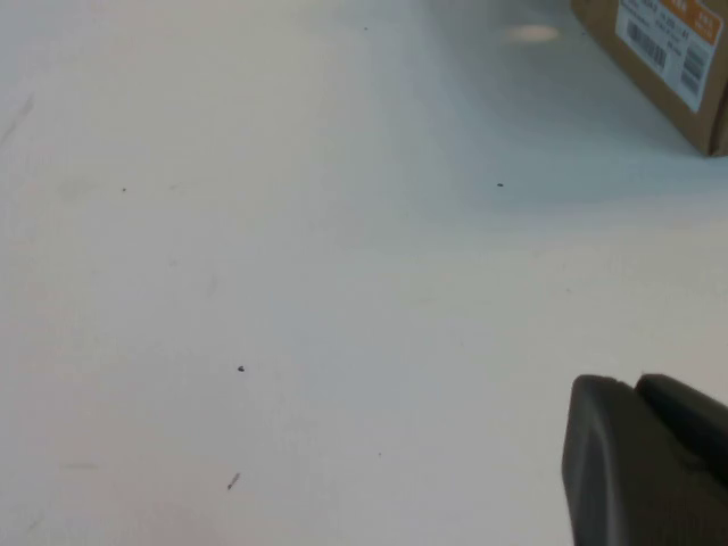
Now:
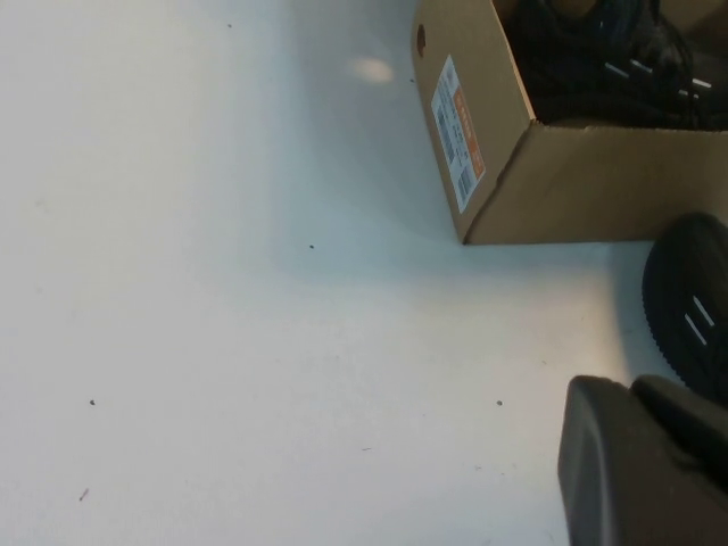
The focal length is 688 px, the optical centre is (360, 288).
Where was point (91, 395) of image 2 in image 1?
[241, 361]
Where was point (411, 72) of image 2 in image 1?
[578, 27]
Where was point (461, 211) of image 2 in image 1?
[695, 108]
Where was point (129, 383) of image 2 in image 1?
[288, 345]
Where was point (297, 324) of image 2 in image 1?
[500, 261]
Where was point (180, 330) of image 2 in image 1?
[346, 283]
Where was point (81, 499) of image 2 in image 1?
[232, 486]
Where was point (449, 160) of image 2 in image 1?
[660, 66]
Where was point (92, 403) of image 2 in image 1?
[240, 369]
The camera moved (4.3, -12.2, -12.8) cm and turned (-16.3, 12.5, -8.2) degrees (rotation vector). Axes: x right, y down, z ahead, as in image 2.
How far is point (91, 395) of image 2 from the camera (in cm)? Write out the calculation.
In image 1: (241, 361)
Lens distortion: small
Corrected for the turn = (241, 361) rotated by (16.3, -12.5, 8.2) degrees = (79, 131)
Disparity in y = 131 - 395 = -264 px
Pixels from centre = 131 - 288 = -157 px
Depth = (focal length * move down - pixels from centre * move ahead) / disparity = (688 * (-12.2) - (-157) * (-12.8)) / (-264) = (-8393.6 - 2009.6) / (-264) = -10403.2 / (-264) = 39.4 cm
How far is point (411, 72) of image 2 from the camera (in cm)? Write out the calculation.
In image 1: (578, 27)
Lens distortion: small
Corrected for the turn = (578, 27) rotated by (16.3, -12.5, 8.2) degrees = (495, -179)
Disparity in y = -179 - 72 = -251 px
Pixels from centre = -179 - 288 = -467 px
Depth = (focal length * move down - pixels from centre * move ahead) / disparity = (688 * (-12.2) - (-467) * (-12.8)) / (-251) = (-8393.6 - 5977.6) / (-251) = -14371.2 / (-251) = 57.3 cm
